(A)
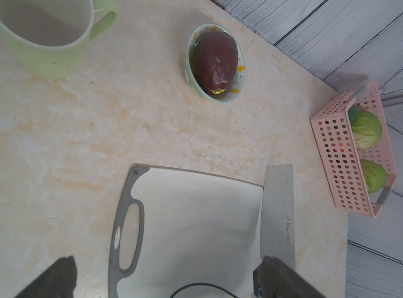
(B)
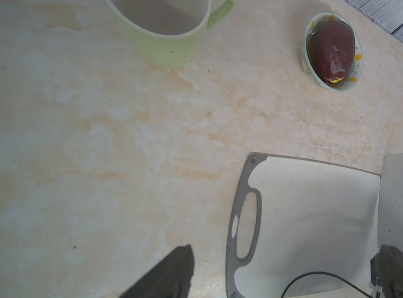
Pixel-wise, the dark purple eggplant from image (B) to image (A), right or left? left
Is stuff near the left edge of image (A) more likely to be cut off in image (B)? no
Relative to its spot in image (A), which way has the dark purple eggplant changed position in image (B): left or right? right
